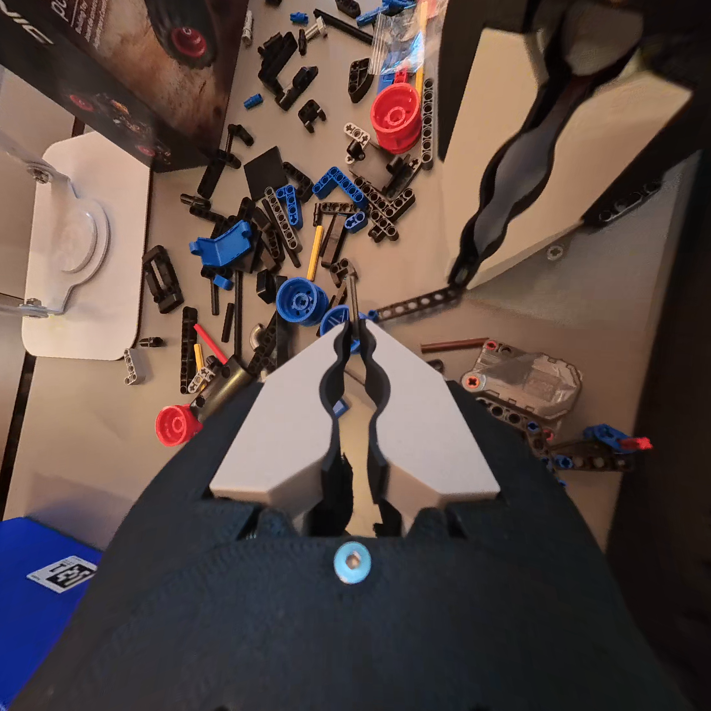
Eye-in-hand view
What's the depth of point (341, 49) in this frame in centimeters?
21.9 centimeters.
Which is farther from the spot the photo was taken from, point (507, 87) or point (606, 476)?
Point (606, 476).
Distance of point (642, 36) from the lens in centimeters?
8.1 centimeters.
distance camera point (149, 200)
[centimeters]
27.3 centimeters.
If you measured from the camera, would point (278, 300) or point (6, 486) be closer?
Point (278, 300).
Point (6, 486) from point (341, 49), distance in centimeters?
52.9 centimeters.
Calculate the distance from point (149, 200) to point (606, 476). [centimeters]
39.7 centimeters.
